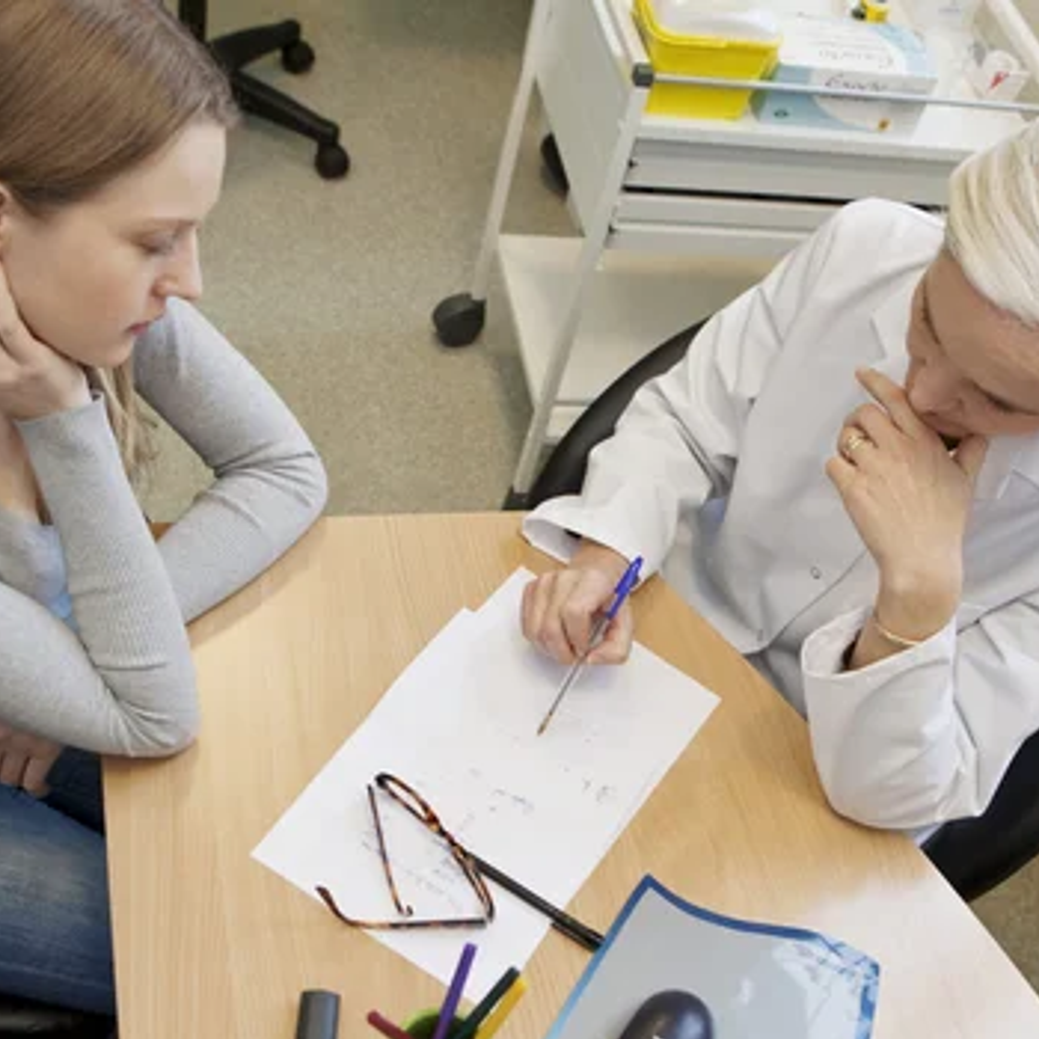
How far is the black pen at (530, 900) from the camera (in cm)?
100.3
